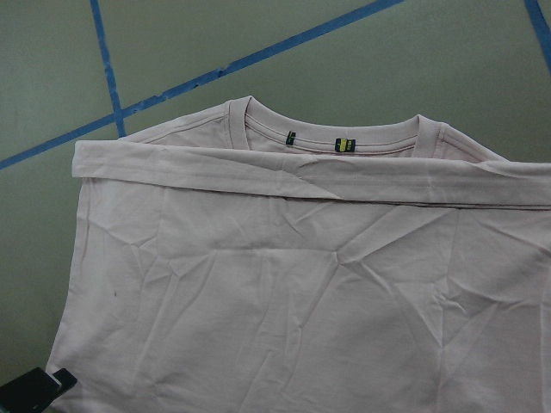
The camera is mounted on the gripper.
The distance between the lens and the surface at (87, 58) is 44.8 cm.
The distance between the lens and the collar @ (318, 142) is 35.8 cm.
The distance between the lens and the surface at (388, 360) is 32.8 cm.
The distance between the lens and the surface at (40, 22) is 47.4 cm.
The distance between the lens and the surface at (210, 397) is 37.5 cm.
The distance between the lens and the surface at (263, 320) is 36.3 cm.
